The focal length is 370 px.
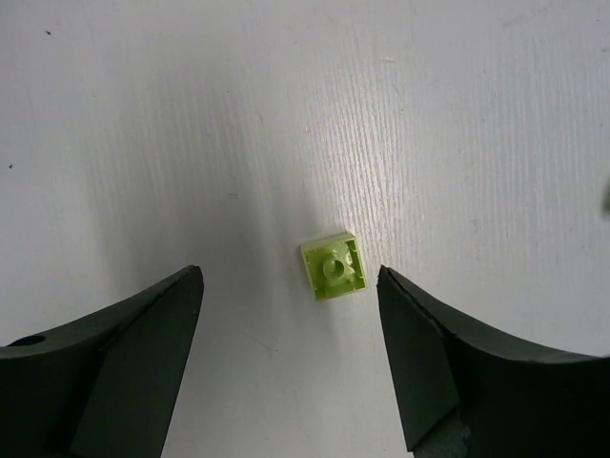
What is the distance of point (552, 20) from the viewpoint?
21.9 centimetres

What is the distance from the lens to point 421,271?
238 millimetres

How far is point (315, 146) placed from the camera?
0.23 m

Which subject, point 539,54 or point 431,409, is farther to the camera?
point 539,54

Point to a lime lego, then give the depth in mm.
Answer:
(335, 266), 217 mm

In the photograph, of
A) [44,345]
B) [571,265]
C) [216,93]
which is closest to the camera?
[44,345]

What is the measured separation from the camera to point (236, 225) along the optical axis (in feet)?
0.76

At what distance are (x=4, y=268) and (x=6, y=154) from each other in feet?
0.23

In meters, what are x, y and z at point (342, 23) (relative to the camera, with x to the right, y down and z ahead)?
(0.022, -0.123, 0.216)

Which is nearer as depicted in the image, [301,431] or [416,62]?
[416,62]

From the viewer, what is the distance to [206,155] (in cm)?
22.4

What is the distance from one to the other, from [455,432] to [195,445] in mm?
227

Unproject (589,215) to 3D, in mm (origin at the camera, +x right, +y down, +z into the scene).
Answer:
(182, -12, 236)

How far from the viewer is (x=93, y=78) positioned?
0.710ft

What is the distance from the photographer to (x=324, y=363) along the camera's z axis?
0.24 metres

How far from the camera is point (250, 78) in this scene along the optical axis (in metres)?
0.22

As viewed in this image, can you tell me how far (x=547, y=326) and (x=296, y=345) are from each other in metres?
0.17

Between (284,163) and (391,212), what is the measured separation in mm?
72
